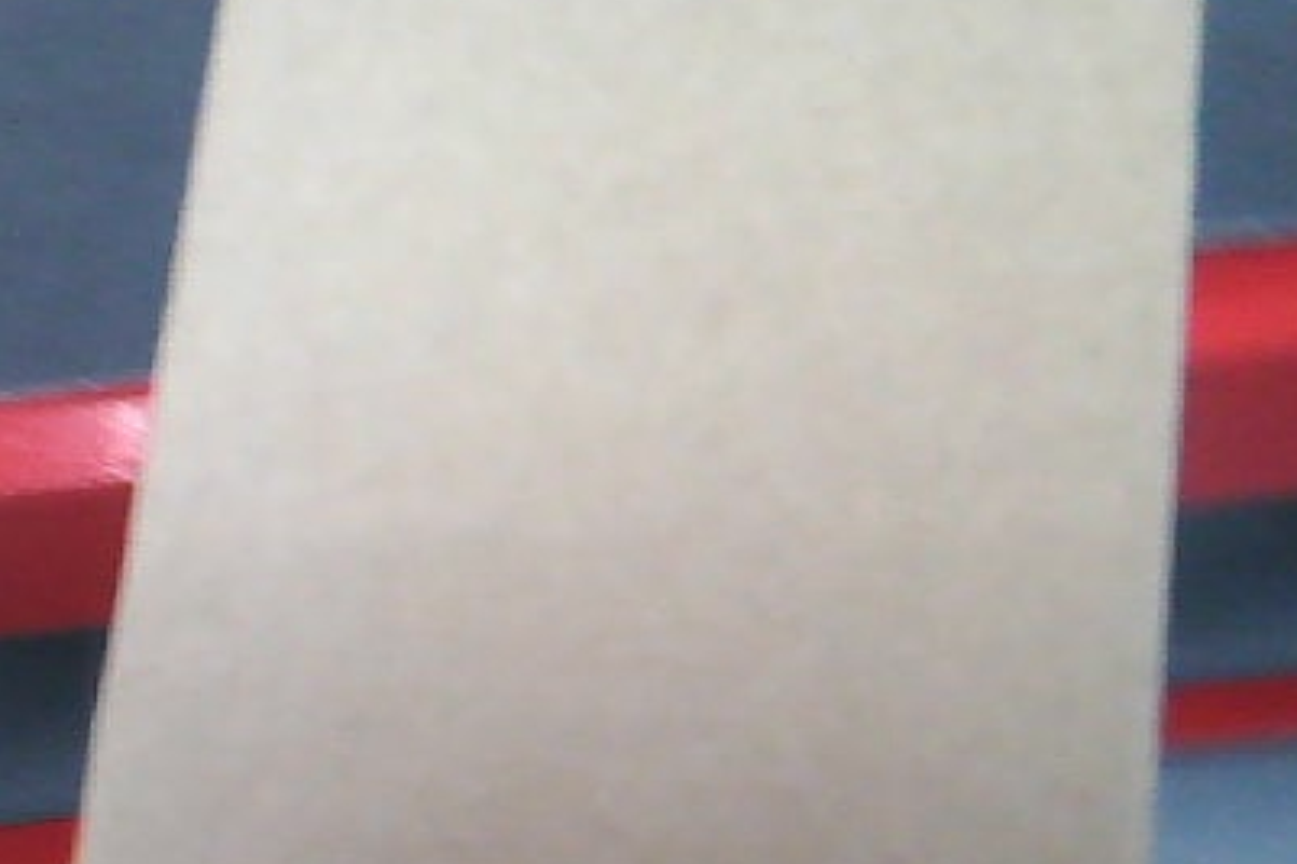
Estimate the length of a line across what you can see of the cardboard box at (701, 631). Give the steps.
True size ≈ 5.6 cm
Opposite edges: (121, 592), (1163, 663)
Size in the image = sqrt((1163 - 121)^2 + (663 - 592)^2) = 1044 px
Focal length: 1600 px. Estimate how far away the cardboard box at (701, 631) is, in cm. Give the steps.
Distance = focal length * true size / size in the image = 1600 * 5.6 / 1044 = 8.6 cm
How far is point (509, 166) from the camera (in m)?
0.09
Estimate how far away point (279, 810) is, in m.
0.08
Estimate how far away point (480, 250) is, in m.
0.09
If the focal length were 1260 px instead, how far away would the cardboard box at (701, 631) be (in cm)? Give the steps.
Distance = focal length * true size / size in the image = 1260 * 5.6 / 1044 = 6.8 cm
